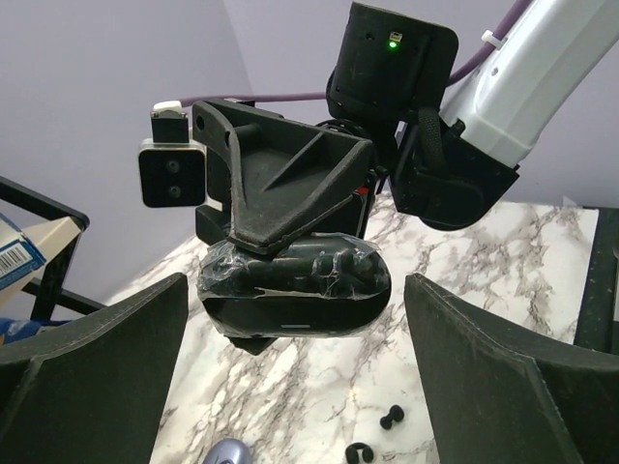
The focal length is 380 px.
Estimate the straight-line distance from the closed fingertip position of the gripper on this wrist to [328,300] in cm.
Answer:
2.8

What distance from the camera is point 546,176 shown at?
644 millimetres

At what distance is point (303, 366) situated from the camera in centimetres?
46.9

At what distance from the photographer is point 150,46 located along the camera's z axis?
27.52 inches

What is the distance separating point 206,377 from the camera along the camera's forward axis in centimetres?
49.2

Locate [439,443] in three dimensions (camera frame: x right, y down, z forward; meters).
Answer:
(0.037, 0.060, 0.109)

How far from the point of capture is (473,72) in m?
0.26

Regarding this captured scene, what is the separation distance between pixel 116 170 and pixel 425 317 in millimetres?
712

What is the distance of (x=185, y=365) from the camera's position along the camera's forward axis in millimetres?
517

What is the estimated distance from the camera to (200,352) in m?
0.53

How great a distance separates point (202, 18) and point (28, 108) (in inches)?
15.11

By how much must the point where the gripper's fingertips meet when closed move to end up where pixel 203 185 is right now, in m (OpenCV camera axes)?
(-0.067, -0.054, 0.108)

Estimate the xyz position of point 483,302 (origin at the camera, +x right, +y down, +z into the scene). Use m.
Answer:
(0.220, 0.084, 0.484)

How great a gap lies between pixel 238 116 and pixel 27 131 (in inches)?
22.19

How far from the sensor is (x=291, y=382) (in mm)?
454

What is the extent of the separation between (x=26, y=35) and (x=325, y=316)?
0.68m

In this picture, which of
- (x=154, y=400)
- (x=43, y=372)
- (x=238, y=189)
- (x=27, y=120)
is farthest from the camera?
(x=27, y=120)

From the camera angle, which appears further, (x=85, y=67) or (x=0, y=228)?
(x=85, y=67)

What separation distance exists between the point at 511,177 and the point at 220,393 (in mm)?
400

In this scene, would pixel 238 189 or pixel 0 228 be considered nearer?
pixel 238 189

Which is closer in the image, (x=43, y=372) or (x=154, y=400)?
(x=43, y=372)

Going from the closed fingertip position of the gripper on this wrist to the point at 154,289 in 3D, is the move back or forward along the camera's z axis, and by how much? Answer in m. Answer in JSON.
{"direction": "back", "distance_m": 0.025}

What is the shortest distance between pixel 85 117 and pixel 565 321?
76.7 cm

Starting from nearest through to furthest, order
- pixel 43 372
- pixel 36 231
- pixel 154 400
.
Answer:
pixel 43 372
pixel 154 400
pixel 36 231

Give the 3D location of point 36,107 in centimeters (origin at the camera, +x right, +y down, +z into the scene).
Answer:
(-42.7, -20.0, 58.0)

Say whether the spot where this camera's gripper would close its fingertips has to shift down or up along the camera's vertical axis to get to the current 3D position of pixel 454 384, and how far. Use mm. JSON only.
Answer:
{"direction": "down", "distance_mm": 20}

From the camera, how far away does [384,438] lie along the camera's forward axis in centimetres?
37.2
